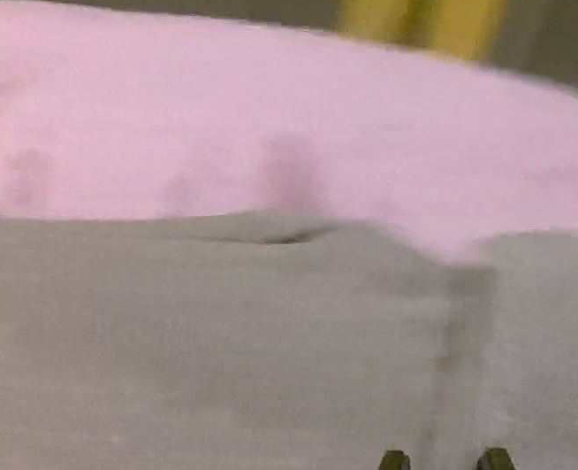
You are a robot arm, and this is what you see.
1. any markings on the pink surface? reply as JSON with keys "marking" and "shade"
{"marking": "faint smudgy patches", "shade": "darker pink"}
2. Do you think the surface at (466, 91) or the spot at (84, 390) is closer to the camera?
the spot at (84, 390)
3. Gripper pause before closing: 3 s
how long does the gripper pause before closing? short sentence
The gripper pauses for 3 s before closing.
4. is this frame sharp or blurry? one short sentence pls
The frame is blurry, with soft edges and little fine detail.
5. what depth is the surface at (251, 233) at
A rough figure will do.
~23 cm
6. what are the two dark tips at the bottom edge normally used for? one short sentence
They look like gripper fingertips, used for grasping and holding things.
